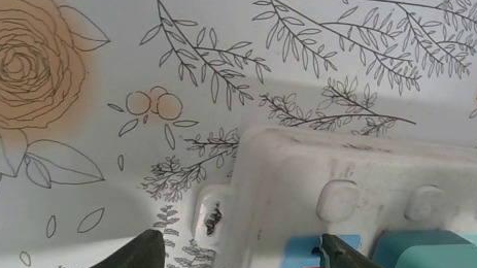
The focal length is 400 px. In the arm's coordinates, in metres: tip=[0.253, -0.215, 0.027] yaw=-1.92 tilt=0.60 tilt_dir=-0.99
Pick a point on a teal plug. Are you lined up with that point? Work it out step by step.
Teal plug: at (437, 260)
Spot straight below the gripper: (240, 240)
Gap right in the image ≈ 0.060 m
Gap up in the image ≈ -0.004 m
Image right, in the arm's axes = (cos(yaw), sin(yaw)) = (cos(-1.92), sin(-1.92)) = (-0.342, -0.940)
Image up, in the arm's axes = (-sin(yaw), cos(yaw)) = (0.940, -0.342)
Move = gap right × image right + gap up × image up = 0.060 × (-0.342, -0.940) + (-0.004) × (0.940, -0.342) = (-0.024, -0.055) m
Target = tip + move = (0.253, -0.215) + (-0.024, -0.055) = (0.229, -0.270) m
Distance to move = √((-0.024)² + (-0.055)²) = 0.060 m
Lined up (within 0.02 m)? 0.060 ≥ 0.02, so no
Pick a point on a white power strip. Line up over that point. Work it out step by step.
White power strip: at (304, 183)
Spot straight below the gripper: (240, 240)
Gap right in the image ≈ 0.018 m
Gap up in the image ≈ 0.024 m
Image right, in the arm's axes = (cos(yaw), sin(yaw)) = (cos(-1.92), sin(-1.92)) = (-0.342, -0.940)
Image up, in the arm's axes = (-sin(yaw), cos(yaw)) = (0.940, -0.342)
Move = gap right × image right + gap up × image up = 0.018 × (-0.342, -0.940) + 0.024 × (0.940, -0.342) = (0.016, -0.025) m
Target = tip + move = (0.253, -0.215) + (0.016, -0.025) = (0.269, -0.240) m
Distance to move = √(0.016² + (-0.025)²) = 0.030 m
Lined up to begin with (within 0.02 m)? 0.030 ≥ 0.02, so no
